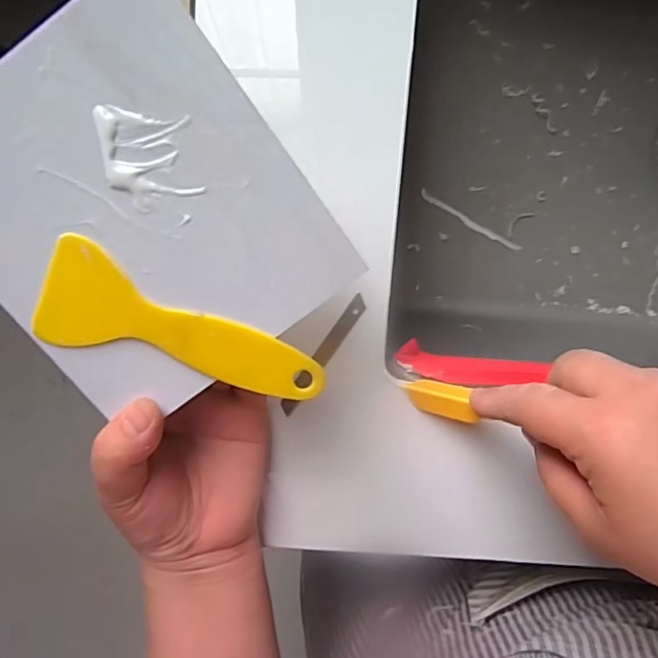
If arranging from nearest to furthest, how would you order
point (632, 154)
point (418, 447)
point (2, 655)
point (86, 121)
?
point (86, 121) → point (418, 447) → point (632, 154) → point (2, 655)

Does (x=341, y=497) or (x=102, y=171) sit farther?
(x=341, y=497)

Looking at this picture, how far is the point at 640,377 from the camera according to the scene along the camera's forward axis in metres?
0.221

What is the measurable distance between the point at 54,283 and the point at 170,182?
0.067m

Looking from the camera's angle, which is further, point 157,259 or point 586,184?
point 586,184

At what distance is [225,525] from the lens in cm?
28.8

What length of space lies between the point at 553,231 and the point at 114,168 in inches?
16.20

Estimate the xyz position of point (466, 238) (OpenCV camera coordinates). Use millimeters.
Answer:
(129, -85, 508)

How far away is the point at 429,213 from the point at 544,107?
5.42 inches

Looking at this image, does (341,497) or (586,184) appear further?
(586,184)

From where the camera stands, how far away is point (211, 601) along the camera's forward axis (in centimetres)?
28.7

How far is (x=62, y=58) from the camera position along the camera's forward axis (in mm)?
210

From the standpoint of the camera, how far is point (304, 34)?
2.185 metres

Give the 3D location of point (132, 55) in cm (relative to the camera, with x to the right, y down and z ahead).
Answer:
(-7.6, -10.6, 21.0)

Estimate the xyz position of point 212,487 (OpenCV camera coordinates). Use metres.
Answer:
(-0.062, 0.085, 0.289)

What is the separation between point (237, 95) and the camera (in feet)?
0.714

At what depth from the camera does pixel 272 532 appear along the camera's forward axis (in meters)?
0.331

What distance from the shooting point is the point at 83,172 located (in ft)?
0.728

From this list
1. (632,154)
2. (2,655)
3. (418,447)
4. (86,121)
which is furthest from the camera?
(2,655)

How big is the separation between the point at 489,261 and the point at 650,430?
1.074ft

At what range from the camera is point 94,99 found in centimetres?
21.5

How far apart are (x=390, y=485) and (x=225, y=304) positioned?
0.161 metres

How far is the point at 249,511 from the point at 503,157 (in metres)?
0.386
